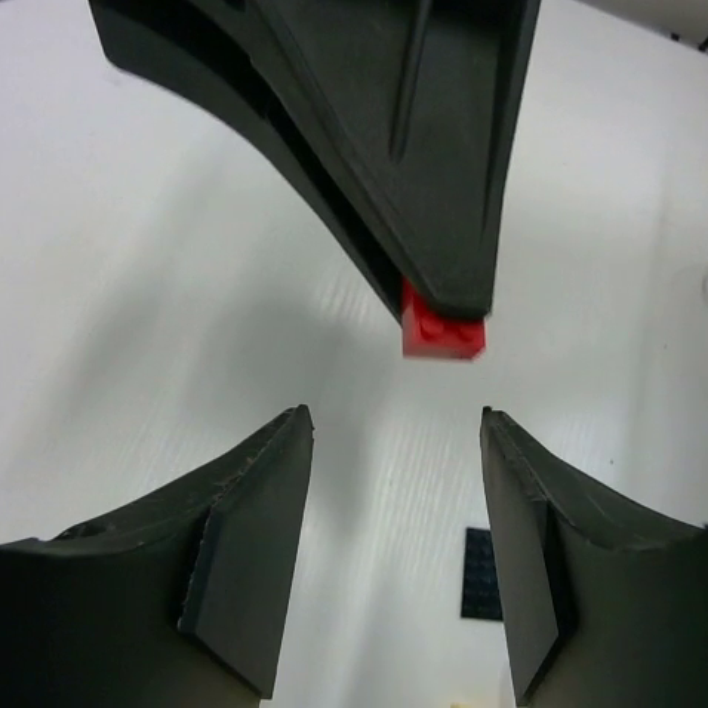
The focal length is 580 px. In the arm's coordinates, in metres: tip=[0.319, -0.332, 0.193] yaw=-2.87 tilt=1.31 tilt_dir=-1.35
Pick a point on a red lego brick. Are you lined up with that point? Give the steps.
Red lego brick: at (430, 336)
Where the gripper would land if lowered straight down: (394, 425)
Gap right in the picture ≈ 0.001 m
Gap up in the picture ≈ 0.005 m
Picture right, in the arm's axes = (cos(yaw), sin(yaw)) = (cos(-2.87), sin(-2.87)) = (-0.963, -0.268)
Picture up, in the arm's axes = (-sin(yaw), cos(yaw)) = (0.268, -0.963)
Move = gap right × picture right + gap up × picture up = 0.001 × (-0.963, -0.268) + 0.005 × (0.268, -0.963) = (0.000, -0.005) m
Target = tip + move = (0.319, -0.332) + (0.000, -0.005) = (0.319, -0.337) m
Length of the move = √(0.000² + (-0.005)²) = 0.005 m
Lined up (within 0.02 m)? 0.005 < 0.02, so yes
